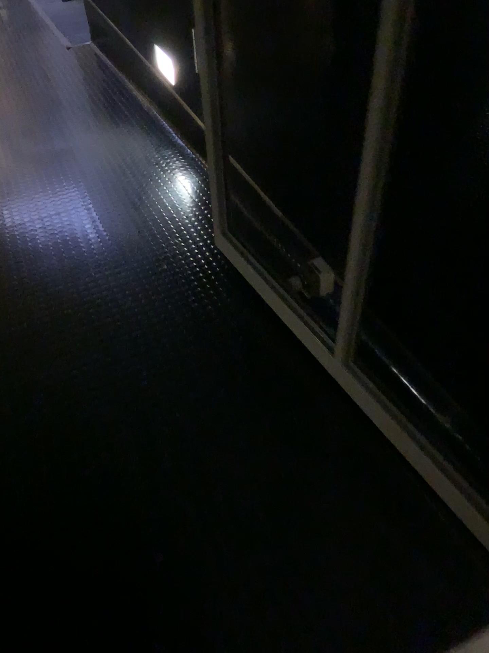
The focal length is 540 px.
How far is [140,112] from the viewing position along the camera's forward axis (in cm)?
304

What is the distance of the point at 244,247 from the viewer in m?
1.73

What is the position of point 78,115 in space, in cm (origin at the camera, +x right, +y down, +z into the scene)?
(-94, -117, 310)

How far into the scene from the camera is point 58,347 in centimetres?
166

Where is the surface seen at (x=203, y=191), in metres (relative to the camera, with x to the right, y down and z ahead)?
(-0.17, -0.54, 2.28)

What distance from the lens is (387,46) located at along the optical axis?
0.85 metres

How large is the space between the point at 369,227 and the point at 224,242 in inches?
30.0

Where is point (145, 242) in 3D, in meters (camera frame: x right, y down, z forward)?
(-0.38, -0.30, 2.07)

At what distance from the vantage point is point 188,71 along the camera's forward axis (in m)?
2.66

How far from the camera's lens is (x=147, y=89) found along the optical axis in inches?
118

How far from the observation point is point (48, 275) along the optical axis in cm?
195

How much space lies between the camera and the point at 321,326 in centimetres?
147

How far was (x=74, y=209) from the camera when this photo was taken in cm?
230

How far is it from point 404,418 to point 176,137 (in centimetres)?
199
